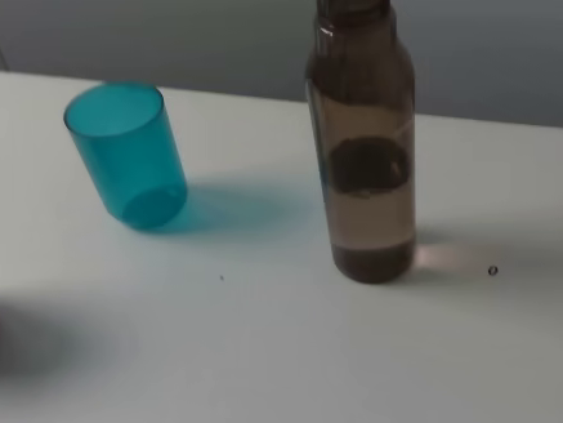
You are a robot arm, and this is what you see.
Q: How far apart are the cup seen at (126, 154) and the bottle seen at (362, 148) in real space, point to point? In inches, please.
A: 7.0 in or so.
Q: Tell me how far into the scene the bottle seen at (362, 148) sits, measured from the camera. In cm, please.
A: Around 43.4 cm.
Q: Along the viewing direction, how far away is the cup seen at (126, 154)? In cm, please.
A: Estimated at 51.6 cm.
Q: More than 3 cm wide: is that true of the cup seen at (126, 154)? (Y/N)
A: Y.
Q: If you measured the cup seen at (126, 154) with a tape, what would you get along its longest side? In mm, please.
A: Approximately 104 mm.
